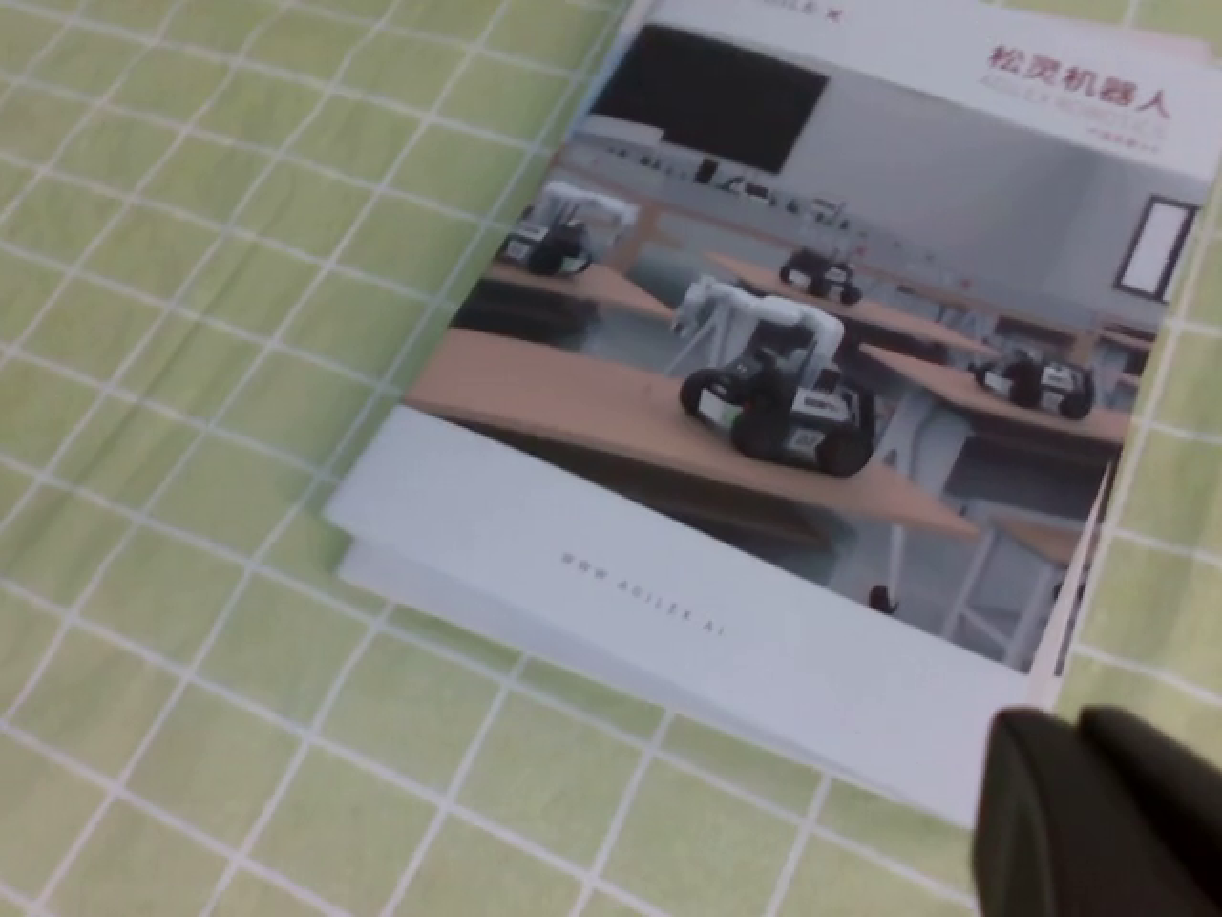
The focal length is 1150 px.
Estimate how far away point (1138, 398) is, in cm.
37.6
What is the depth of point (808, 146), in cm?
42.5
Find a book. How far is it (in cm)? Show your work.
Location: (757, 440)
Opposite edges: (523, 213), (1120, 450)
Apparent size = √((1120 − 523)² + (450 − 213)²) = 642 px
True size ≈ 21.8 cm
Depth = focal length × true size ÷ apparent size = 1150 × 21.8 ÷ 642 = 39.0 cm
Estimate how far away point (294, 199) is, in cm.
44.6
